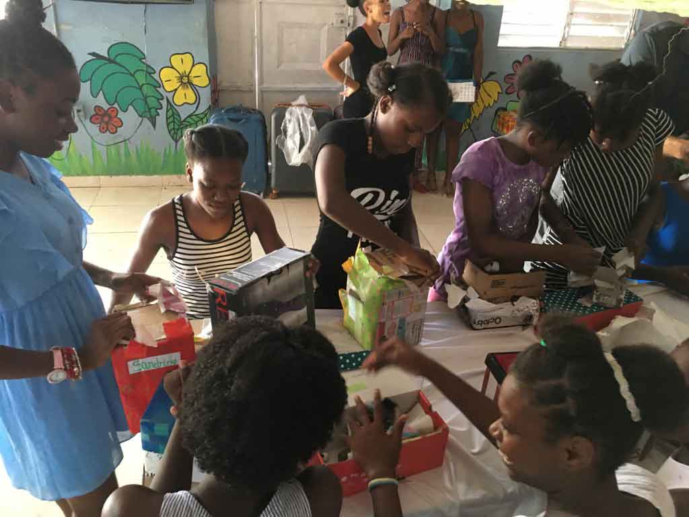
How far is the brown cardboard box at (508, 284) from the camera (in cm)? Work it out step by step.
Opposite edges: (462, 277), (544, 289)
True span ≈ 24.8 cm
Span in the image = √((544 - 462)² + (289 - 277)²) = 83 px
Focal length ≈ 520 px
Distance from the camera = focal length × true span / span in the image = 520 × 24.8 / 83 = 155.4 cm
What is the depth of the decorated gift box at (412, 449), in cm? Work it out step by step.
Opposite edges: (328, 465), (447, 426)
True span ≈ 26.1 cm
Span in the image = √((447 - 328)² + (465 - 426)²) = 125 px
Distance from the camera = focal length × true span / span in the image = 520 × 26.1 / 125 = 108.6 cm
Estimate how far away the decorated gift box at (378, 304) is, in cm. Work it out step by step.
Opposite edges: (369, 247), (369, 350)
True span ≈ 27.6 cm
Span in the image = 350 - 247 = 103 px
Distance from the camera = focal length × true span / span in the image = 520 × 27.6 / 103 = 139.3 cm
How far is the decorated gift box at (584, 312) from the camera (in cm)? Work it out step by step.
Opposite edges: (539, 307), (639, 310)
True span ≈ 30.7 cm
Span in the image = √((639 - 539)² + (310 - 307)²) = 100 px
Distance from the camera = focal length × true span / span in the image = 520 × 30.7 / 100 = 159.6 cm
